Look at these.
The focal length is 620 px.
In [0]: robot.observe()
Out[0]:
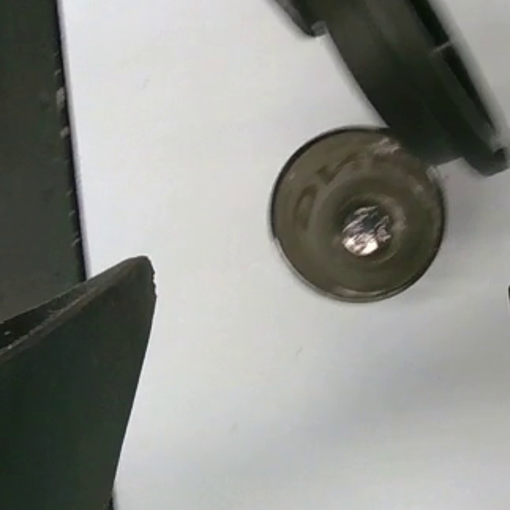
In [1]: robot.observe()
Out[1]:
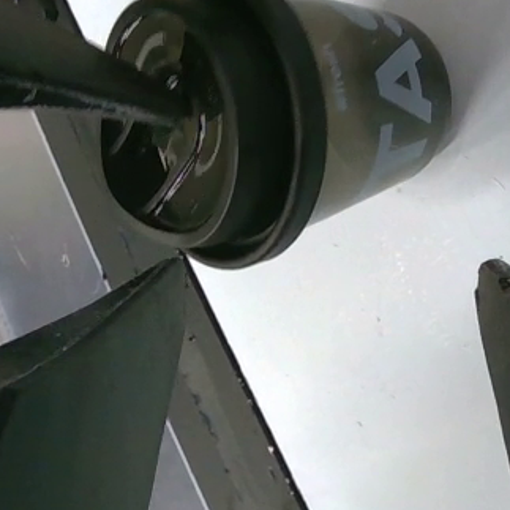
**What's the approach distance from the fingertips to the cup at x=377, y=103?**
About 5.7 centimetres

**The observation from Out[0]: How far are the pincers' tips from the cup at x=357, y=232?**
About 15.6 centimetres

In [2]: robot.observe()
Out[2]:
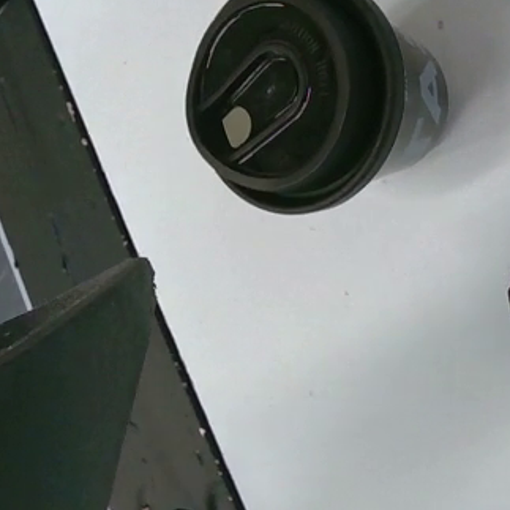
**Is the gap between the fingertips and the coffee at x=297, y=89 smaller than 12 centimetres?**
Yep

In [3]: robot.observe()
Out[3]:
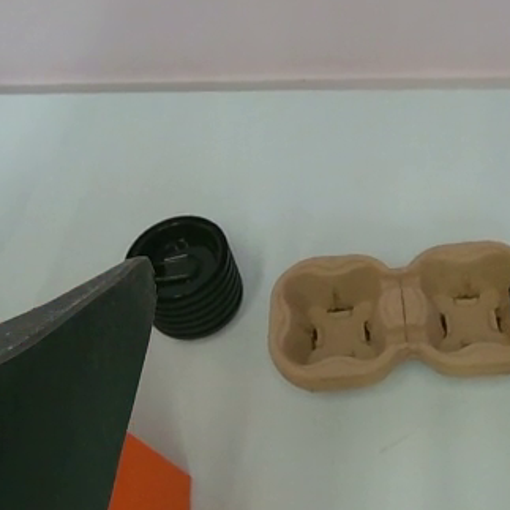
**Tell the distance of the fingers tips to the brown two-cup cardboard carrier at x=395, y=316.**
About 33.5 centimetres

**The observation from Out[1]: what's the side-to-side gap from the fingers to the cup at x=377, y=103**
1.4 centimetres to the right

